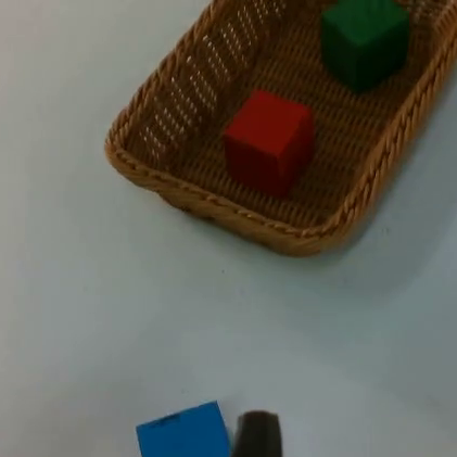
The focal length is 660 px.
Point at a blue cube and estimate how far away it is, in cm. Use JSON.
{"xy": [181, 449], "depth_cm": 37.7}
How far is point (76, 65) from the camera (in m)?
0.613
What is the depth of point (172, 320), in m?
0.474
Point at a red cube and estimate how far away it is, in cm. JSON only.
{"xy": [266, 142], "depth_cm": 46.4}
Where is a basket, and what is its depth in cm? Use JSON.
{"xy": [342, 141], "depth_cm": 52.4}
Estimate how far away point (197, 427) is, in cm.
38.3
